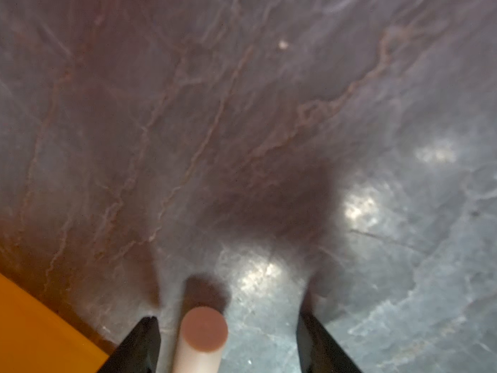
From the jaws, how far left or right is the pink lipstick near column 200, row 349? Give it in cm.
left 0.9 cm
